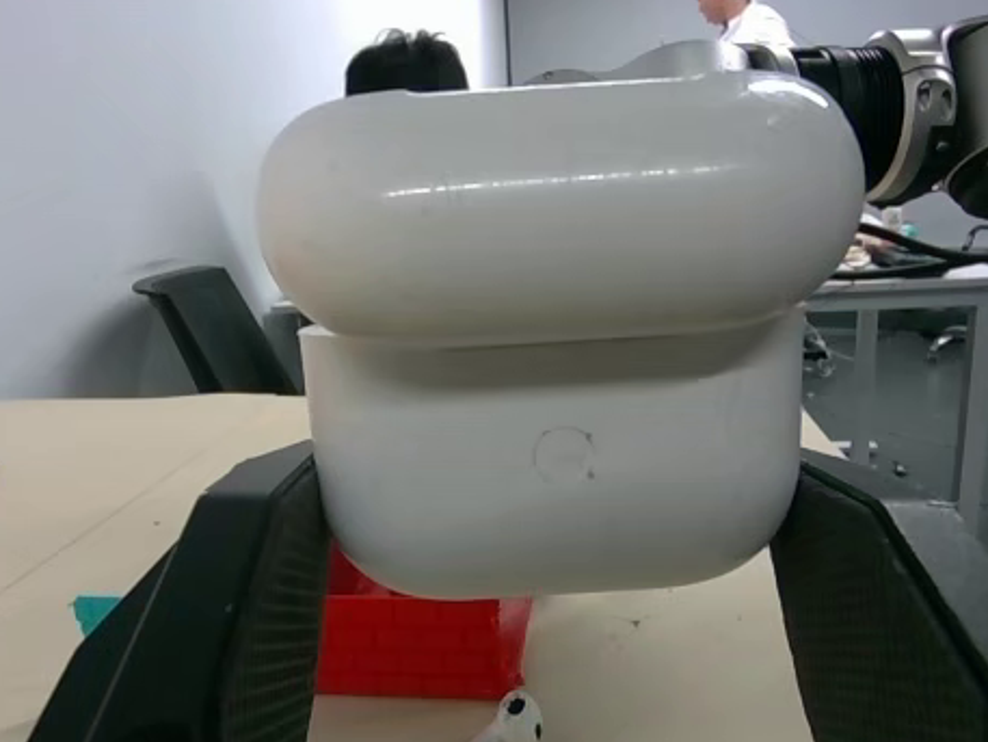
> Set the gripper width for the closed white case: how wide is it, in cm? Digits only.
5.0
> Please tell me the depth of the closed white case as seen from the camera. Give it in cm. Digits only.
7.4
